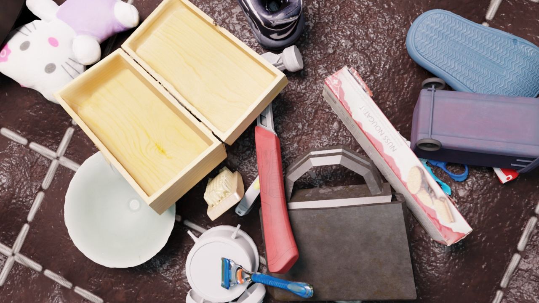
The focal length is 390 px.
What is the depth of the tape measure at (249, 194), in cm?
57.2
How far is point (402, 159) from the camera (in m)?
0.521
